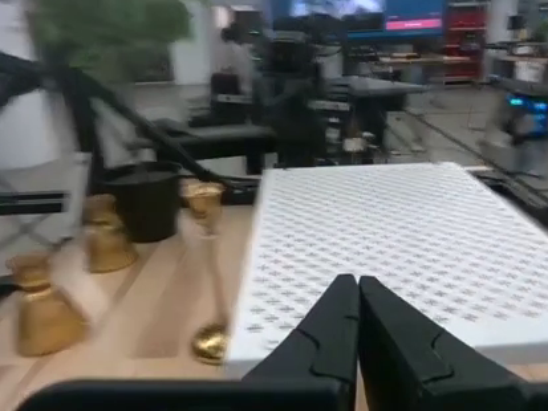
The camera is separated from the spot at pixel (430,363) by 59 mm.
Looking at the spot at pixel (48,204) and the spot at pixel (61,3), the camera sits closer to the spot at pixel (61,3).
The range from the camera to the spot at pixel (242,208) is 756 mm.
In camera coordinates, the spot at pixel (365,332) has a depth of 82 mm.
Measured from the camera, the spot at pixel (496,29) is 4165 mm away.
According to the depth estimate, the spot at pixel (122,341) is 437 mm from the camera.
